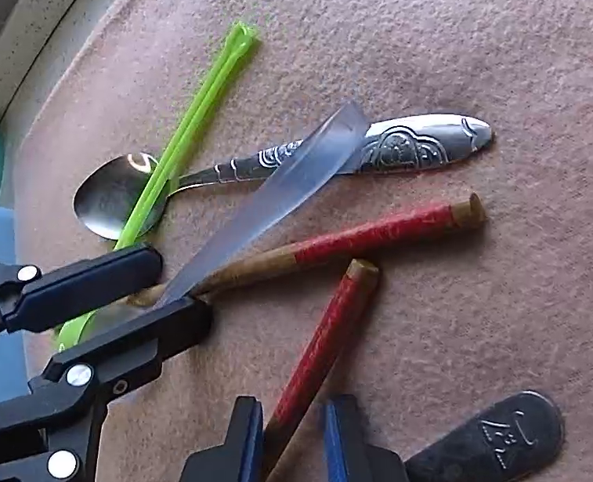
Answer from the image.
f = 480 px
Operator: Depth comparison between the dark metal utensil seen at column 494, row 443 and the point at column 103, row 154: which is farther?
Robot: The point at column 103, row 154.
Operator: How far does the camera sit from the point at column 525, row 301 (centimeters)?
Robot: 8.8 centimeters.
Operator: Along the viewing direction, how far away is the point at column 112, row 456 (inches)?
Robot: 7.4 inches.
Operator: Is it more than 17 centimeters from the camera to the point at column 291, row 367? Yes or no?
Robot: No.
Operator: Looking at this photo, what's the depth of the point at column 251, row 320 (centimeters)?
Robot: 13.8 centimeters.
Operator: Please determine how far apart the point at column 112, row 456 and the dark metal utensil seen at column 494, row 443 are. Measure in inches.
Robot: 6.6 inches.
